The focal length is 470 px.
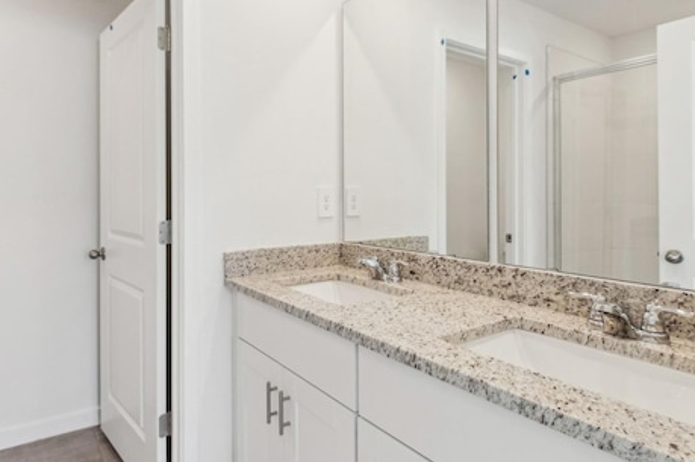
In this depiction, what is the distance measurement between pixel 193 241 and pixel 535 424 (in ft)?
3.92

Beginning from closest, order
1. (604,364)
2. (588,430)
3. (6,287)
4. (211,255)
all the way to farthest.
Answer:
(588,430) → (604,364) → (211,255) → (6,287)

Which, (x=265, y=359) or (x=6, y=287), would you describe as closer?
(x=265, y=359)

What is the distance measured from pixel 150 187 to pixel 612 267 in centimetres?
149

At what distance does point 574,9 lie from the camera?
52.7 inches

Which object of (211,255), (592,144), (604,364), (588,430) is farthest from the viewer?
(211,255)

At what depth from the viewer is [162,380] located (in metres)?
1.71

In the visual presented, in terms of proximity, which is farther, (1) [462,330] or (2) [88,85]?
(2) [88,85]

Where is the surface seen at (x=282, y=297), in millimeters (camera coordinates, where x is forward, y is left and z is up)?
(1428, 202, -199)

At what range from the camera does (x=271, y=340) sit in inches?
58.8

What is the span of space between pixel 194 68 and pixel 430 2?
881 millimetres

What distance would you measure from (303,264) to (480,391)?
1.15 meters

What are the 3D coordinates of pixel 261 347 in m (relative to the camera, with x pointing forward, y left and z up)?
(1.55, 0.29, -0.38)

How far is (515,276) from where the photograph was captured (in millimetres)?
1455

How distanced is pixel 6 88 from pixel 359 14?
65.8 inches

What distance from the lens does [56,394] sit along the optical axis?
226cm

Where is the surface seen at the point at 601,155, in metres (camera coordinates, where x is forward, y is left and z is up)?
(1.31, -0.67, 0.21)

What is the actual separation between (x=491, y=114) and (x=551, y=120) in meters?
0.20

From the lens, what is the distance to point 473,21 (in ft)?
5.09

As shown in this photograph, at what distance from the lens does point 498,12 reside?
1.48 m

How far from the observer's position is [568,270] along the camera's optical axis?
4.49ft

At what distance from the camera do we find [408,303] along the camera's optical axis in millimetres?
1418

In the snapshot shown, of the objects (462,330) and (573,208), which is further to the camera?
(573,208)
